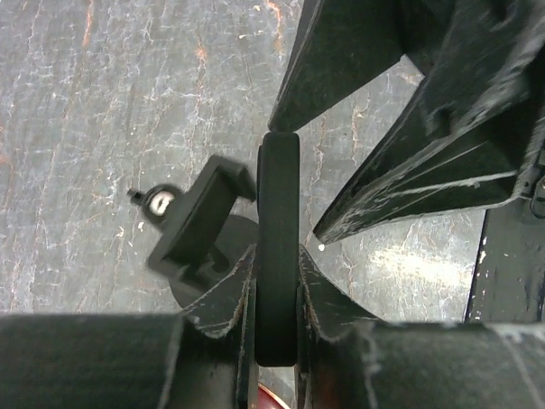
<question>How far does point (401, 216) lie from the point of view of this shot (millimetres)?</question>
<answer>149 mm</answer>
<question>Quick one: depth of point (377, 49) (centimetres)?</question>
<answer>17.0 cm</answer>
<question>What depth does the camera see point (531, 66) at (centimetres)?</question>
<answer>8.1 cm</answer>
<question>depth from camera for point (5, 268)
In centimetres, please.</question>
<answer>41.0 cm</answer>
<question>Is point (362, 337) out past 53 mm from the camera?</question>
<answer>nope</answer>
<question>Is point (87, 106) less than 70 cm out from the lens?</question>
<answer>yep</answer>
